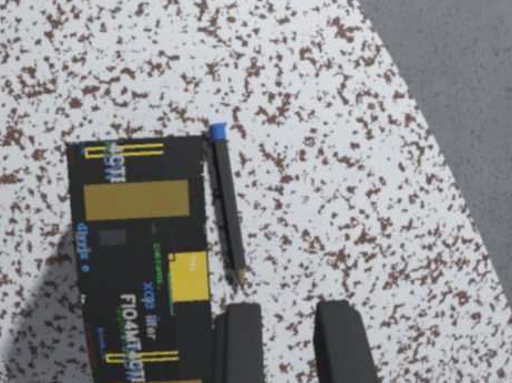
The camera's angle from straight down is 11 deg.
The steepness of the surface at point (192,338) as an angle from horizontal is 0 deg.
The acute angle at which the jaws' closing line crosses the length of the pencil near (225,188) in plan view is 82 deg.
